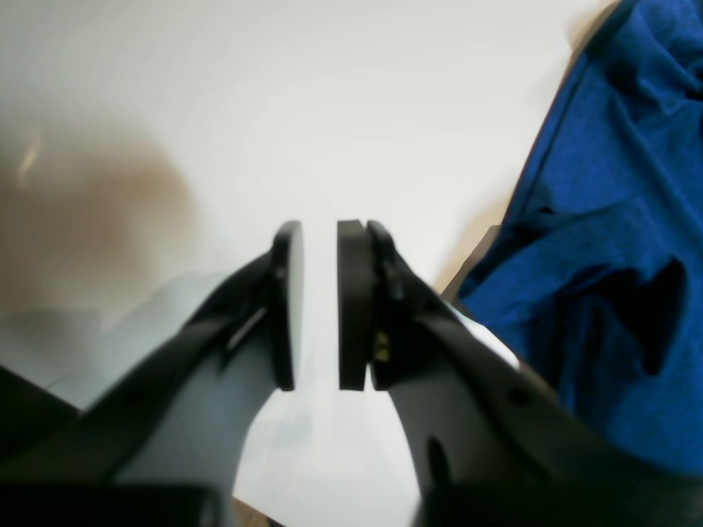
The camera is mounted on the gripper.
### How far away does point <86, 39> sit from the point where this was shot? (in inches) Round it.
9 inches

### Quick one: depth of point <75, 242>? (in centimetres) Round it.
21 centimetres

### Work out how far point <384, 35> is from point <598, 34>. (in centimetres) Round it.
13 centimetres

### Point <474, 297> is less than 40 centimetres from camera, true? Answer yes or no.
Yes

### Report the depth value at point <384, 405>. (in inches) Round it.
8 inches

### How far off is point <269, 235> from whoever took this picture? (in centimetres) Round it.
22 centimetres

